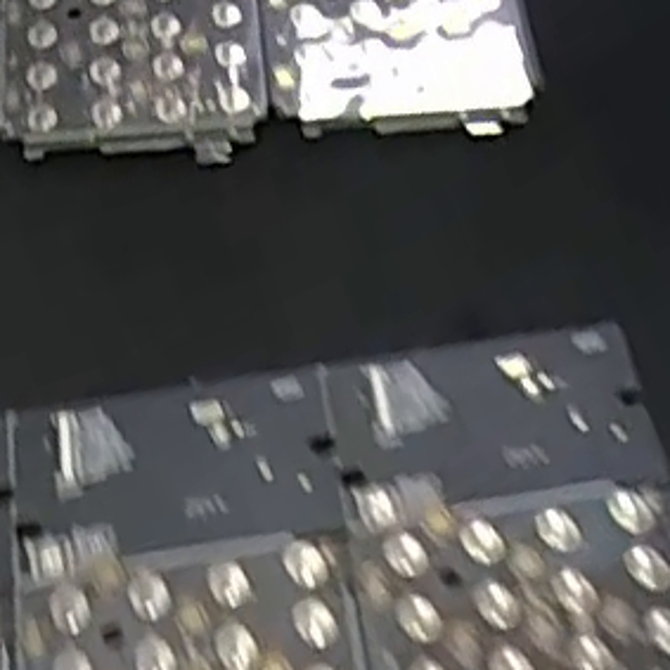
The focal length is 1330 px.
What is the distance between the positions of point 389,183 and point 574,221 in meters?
0.043

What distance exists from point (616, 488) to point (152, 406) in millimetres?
82

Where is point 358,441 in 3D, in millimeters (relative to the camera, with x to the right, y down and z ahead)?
(4, 19, 233)

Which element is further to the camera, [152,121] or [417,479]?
[152,121]

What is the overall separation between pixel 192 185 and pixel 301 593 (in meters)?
0.090

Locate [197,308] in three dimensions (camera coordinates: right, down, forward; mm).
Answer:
(-29, -5, 279)

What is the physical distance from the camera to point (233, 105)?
10.58 inches

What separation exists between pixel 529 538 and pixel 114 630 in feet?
0.230

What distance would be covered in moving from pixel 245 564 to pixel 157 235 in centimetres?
7.7

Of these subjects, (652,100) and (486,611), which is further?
(652,100)

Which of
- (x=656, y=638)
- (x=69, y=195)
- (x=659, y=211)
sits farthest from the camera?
(x=659, y=211)

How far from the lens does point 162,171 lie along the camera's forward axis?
10.46 inches

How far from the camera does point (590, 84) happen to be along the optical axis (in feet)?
0.920

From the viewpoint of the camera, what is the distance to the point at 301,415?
235 millimetres

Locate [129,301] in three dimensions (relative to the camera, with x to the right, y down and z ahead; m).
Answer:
(-0.042, -0.007, 0.274)

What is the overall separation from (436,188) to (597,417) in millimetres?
70

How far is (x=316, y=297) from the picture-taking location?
285mm

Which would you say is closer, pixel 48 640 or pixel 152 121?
pixel 48 640

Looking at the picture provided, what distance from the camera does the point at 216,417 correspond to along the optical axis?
0.235 metres

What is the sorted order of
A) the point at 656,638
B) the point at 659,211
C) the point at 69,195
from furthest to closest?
the point at 659,211, the point at 69,195, the point at 656,638

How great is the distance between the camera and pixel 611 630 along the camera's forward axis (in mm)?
215

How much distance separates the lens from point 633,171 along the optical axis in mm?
288

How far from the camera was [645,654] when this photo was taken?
0.700 ft
